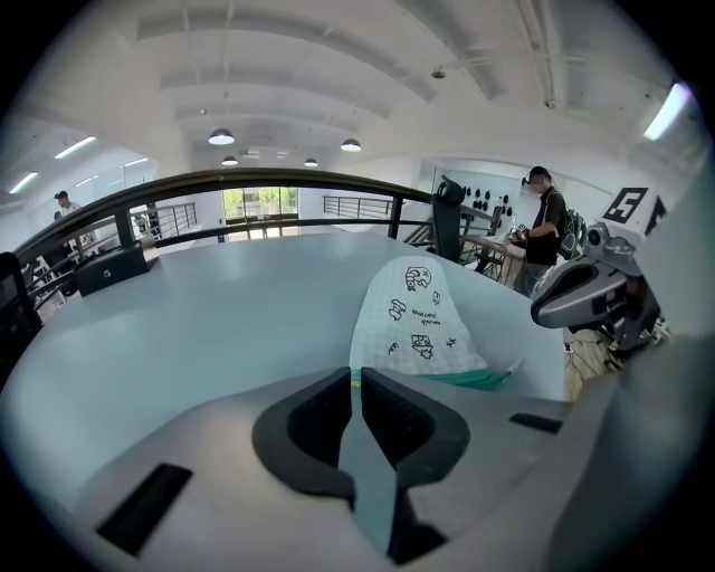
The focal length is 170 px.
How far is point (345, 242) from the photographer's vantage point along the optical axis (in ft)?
2.035

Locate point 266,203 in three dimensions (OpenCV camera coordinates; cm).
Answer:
(-354.8, -324.3, 576.6)

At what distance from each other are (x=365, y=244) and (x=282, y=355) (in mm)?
532

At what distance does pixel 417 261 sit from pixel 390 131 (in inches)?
236.89

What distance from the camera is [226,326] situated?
190mm

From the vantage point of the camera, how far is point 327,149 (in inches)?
216.98

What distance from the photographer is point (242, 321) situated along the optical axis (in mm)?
206

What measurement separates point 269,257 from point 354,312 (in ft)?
1.025

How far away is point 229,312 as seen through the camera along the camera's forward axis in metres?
0.217

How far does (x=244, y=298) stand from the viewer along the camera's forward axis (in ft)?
0.820

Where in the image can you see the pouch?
(410, 318)

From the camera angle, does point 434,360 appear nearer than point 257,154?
Yes

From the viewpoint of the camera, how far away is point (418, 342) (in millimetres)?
185

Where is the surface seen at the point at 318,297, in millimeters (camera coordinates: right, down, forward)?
(-64, 19, 279)

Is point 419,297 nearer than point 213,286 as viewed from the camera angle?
Yes

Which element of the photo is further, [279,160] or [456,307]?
[279,160]

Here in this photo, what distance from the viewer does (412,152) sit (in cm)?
393.5

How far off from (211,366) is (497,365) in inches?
13.18

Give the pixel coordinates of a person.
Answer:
(544,223)
